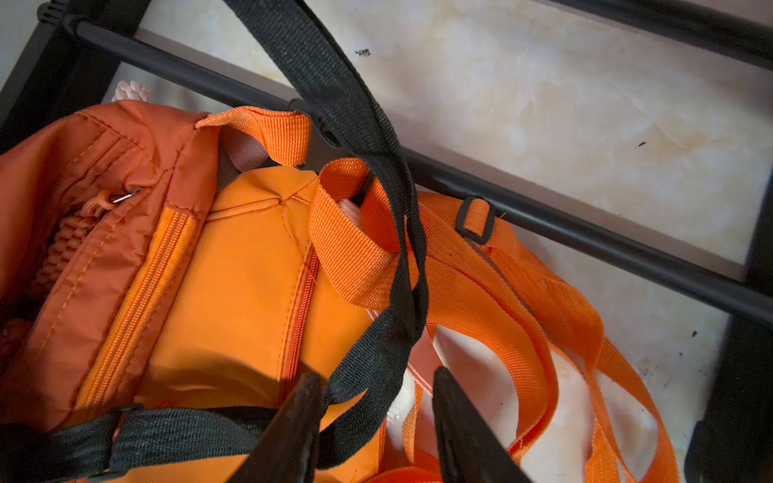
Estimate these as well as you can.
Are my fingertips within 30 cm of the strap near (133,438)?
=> yes
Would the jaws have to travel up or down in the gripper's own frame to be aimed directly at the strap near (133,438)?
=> down
